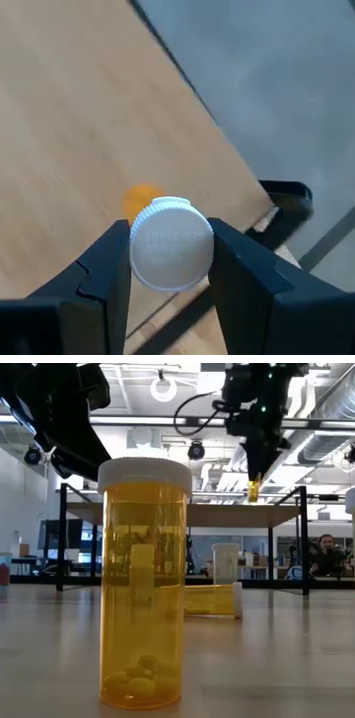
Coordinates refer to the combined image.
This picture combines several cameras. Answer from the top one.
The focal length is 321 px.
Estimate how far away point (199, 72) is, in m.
1.121
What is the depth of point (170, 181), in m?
0.184
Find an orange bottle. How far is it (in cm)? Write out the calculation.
Position in the image: (169, 242)
Edge pixels: (129, 238), (213, 238)
Apparent size = 213 - 129 = 84 px
True size: about 2.4 cm
Distance = focal length * true size / apparent size = 321 * 2.4 / 84 = 9.2 cm
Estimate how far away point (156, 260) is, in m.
0.090
